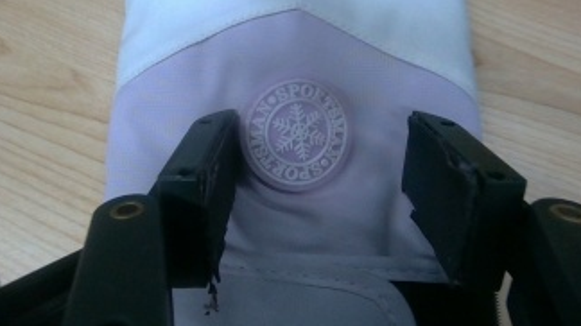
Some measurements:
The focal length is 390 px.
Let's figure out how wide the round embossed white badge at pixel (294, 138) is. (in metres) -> approximately 0.026 metres
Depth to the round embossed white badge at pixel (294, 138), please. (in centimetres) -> approximately 9.8 centimetres
